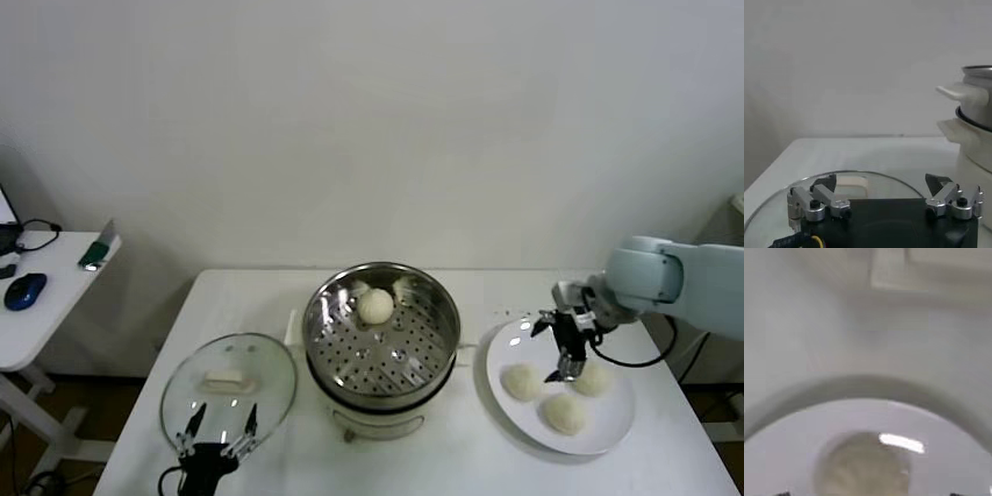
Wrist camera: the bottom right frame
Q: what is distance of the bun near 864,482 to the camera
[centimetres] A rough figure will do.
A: Approximately 36 centimetres
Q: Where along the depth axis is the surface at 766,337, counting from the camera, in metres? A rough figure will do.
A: Approximately 0.37 metres
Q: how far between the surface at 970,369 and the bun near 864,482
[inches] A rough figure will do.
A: Approximately 6 inches
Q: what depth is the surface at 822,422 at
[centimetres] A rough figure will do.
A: Approximately 34 centimetres
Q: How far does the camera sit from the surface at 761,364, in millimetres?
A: Approximately 368 millimetres
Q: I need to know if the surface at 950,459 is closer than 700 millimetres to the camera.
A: Yes
